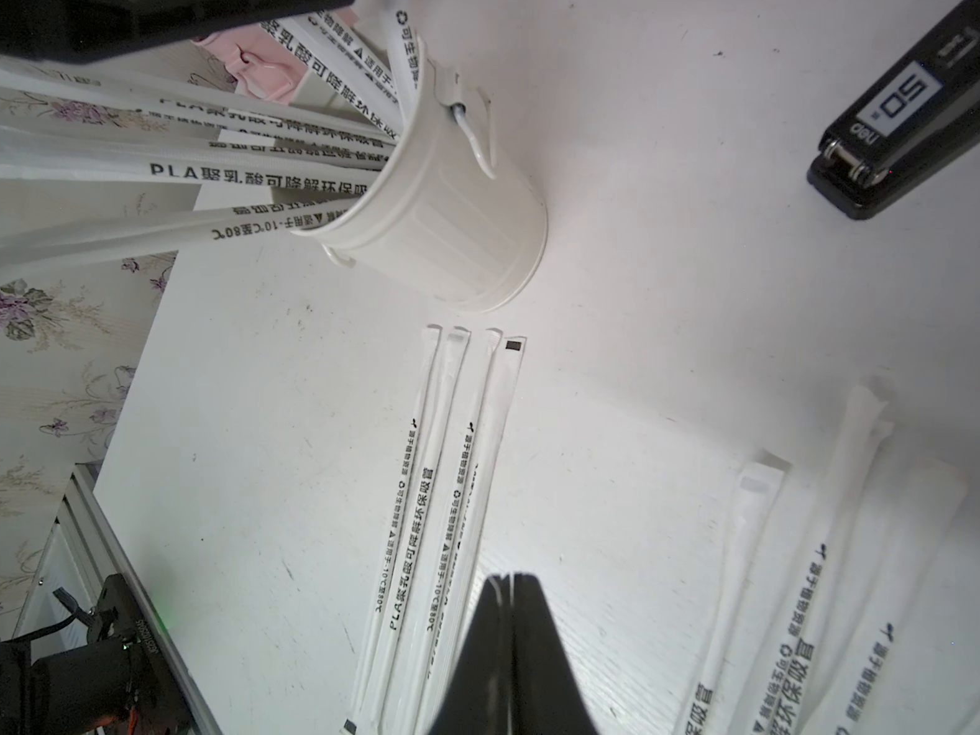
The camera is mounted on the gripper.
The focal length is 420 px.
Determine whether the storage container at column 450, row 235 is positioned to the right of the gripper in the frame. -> No
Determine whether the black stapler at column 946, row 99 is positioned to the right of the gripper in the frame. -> Yes
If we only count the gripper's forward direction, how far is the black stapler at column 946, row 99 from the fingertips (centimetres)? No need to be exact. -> Something like 10 cm.
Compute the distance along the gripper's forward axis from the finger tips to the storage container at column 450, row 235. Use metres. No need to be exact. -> I'd say 0.13 m.
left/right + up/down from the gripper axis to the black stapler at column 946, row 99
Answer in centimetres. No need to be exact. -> The gripper should go 15 cm to the right and 10 cm up.
